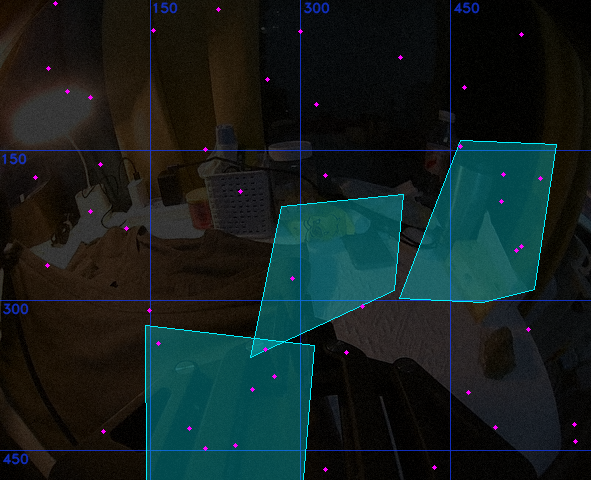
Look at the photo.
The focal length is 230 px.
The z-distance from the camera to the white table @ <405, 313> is 24.4 cm.
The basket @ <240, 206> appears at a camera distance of 33.7 cm.
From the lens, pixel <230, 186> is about 31.4 cm away.
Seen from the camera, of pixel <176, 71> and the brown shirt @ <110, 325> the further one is pixel <176, 71>.
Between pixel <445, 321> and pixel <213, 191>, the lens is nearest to pixel <445, 321>.
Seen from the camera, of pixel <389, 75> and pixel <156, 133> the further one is pixel <389, 75>.
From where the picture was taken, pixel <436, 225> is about 32.5 cm away.
